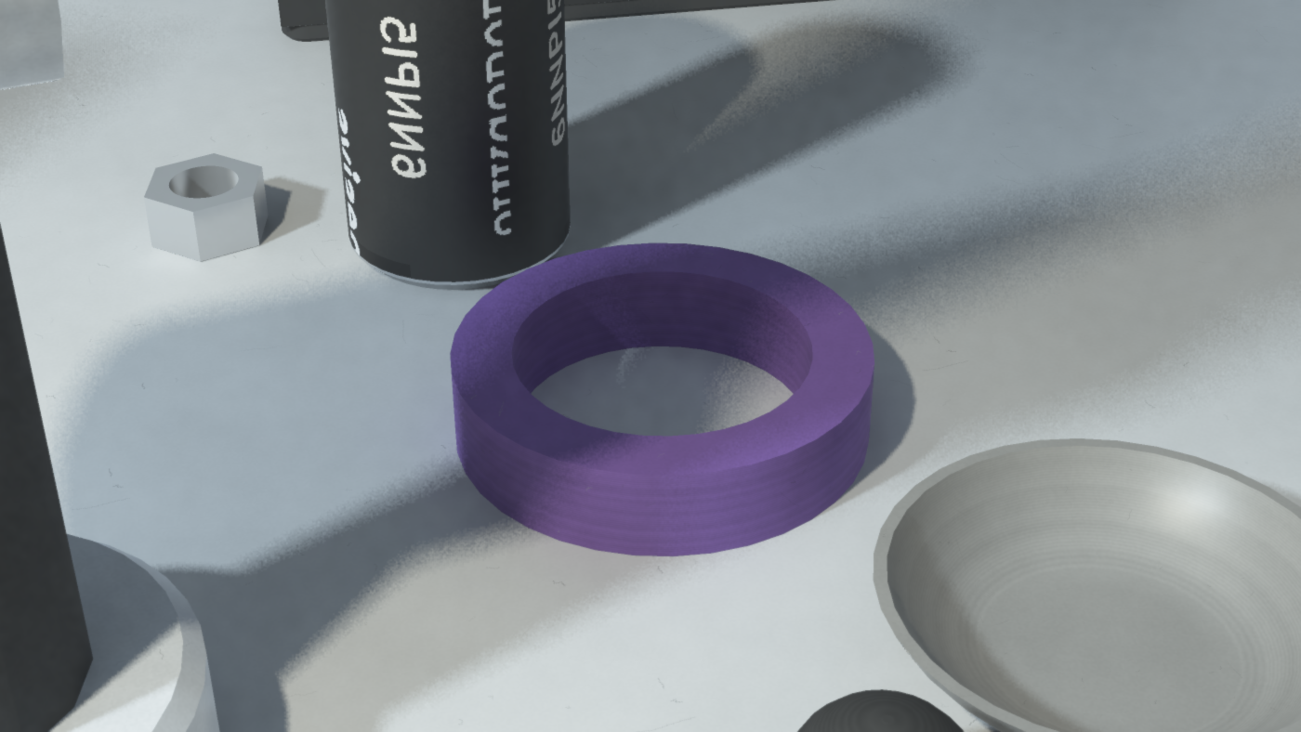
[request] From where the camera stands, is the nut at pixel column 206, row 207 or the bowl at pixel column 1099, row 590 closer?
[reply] the bowl
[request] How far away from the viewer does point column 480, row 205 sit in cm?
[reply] 54.4 cm
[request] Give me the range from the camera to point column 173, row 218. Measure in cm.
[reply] 57.1 cm
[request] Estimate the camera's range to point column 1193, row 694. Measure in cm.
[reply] 41.5 cm
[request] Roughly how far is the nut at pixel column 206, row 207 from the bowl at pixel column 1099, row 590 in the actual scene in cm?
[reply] 28.0 cm
